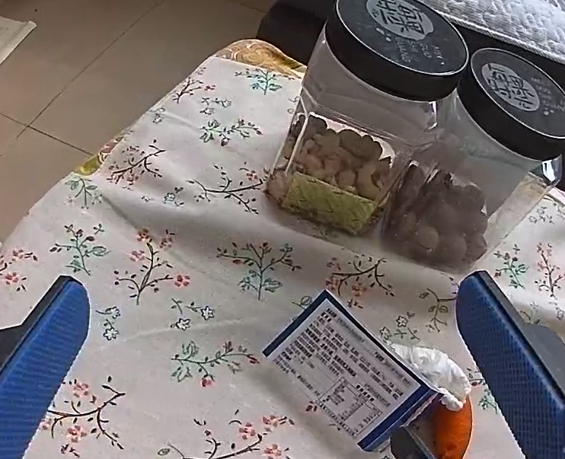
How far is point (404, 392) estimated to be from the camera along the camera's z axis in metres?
0.262

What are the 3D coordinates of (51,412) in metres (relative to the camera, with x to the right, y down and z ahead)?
(-0.133, 0.113, 0.240)

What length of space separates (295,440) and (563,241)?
334mm

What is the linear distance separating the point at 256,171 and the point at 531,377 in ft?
1.043

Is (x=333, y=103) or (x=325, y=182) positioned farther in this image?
(x=325, y=182)

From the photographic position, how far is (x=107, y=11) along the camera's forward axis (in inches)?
35.12

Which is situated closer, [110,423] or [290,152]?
[110,423]

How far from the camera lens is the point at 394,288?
341 millimetres

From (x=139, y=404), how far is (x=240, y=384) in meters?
0.063

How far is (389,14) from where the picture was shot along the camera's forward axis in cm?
26.8

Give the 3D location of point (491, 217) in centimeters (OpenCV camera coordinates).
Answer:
(15.4, -0.5, 32.3)

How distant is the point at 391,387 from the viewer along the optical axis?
0.264 metres

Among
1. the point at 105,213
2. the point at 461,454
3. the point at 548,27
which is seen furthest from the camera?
the point at 548,27

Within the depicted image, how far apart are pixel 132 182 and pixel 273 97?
0.156 m

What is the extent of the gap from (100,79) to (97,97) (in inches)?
1.92

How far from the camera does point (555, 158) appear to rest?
27.4 cm

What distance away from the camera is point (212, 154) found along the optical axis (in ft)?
1.253

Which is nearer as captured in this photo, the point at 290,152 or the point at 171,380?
the point at 171,380

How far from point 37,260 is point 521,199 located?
338 mm

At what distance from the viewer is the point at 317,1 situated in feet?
1.743

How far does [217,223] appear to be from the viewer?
0.332 meters

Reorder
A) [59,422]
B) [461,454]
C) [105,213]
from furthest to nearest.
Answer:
[105,213] > [461,454] > [59,422]

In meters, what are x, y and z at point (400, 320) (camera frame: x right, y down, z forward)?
(0.087, 0.070, 0.339)
